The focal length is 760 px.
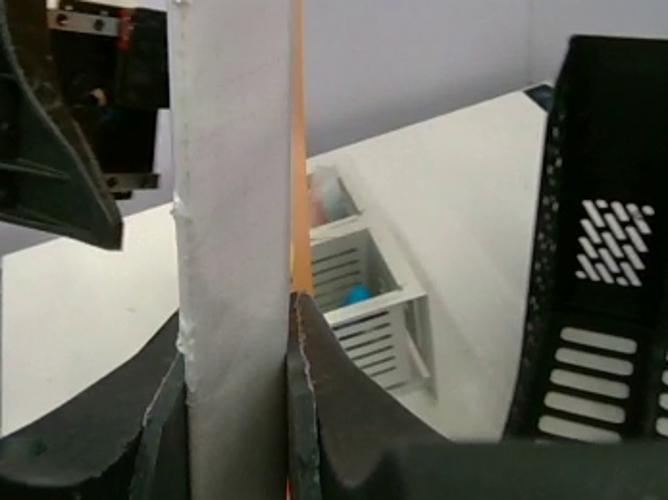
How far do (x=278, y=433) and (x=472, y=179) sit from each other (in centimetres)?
74.3

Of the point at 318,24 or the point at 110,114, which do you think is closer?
the point at 110,114

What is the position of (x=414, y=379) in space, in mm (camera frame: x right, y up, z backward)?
(65, -106, -628)

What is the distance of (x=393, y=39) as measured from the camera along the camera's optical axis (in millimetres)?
884

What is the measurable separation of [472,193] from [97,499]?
2.602 feet

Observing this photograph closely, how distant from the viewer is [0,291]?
82.8 centimetres

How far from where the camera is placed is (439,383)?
646 millimetres

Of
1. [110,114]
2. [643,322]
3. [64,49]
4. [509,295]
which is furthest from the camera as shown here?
[509,295]

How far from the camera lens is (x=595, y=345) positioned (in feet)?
2.136

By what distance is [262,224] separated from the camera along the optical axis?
4.23 inches

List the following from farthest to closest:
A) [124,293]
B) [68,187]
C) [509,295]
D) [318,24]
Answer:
[318,24], [124,293], [509,295], [68,187]

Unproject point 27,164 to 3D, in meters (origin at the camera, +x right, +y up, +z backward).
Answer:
(-0.133, 0.037, -0.318)

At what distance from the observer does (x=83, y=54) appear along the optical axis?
0.365 metres

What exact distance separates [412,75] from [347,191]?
0.342 metres

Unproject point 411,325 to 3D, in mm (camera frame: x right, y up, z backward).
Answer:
(59, -58, -590)

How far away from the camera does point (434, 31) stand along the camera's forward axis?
89.7 centimetres

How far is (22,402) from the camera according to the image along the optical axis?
0.687 meters

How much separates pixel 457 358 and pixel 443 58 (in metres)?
0.421

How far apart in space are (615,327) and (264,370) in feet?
1.953

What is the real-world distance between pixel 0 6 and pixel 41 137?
0.057 meters

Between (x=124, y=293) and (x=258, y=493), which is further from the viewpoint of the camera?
(x=124, y=293)

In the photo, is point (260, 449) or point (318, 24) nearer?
point (260, 449)

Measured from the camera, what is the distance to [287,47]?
0.334 feet
